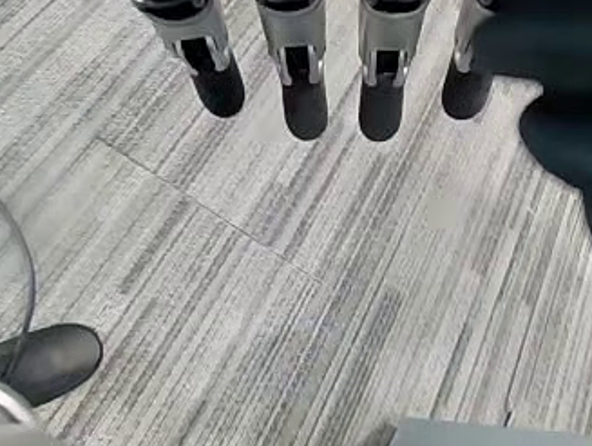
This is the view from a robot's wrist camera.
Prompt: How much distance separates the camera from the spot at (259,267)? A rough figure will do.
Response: Approximately 26in.

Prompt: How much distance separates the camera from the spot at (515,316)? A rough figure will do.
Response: Approximately 31in.

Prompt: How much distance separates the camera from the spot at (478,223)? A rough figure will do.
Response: Approximately 31in.

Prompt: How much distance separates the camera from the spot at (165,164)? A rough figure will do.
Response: Approximately 25in.

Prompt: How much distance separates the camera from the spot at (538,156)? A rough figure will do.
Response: Approximately 3in.

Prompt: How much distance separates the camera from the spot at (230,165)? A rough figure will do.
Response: Approximately 26in.

